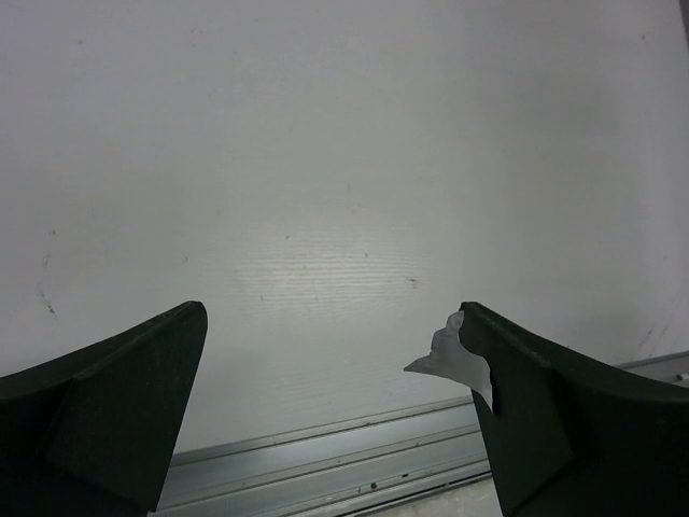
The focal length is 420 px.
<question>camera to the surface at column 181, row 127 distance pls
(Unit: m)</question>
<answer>0.341m</answer>
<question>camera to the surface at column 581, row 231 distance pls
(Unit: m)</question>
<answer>0.503m</answer>
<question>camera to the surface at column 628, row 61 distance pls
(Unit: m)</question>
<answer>0.591m</answer>
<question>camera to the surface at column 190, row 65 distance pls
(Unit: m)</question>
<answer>0.352m</answer>
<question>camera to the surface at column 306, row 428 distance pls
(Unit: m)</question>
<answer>0.345m</answer>
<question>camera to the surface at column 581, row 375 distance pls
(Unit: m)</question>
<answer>0.080m</answer>
